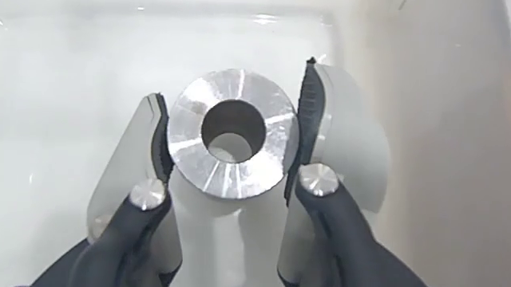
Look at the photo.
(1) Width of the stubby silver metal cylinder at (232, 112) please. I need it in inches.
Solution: 1.4
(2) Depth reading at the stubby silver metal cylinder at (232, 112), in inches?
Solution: 4.6
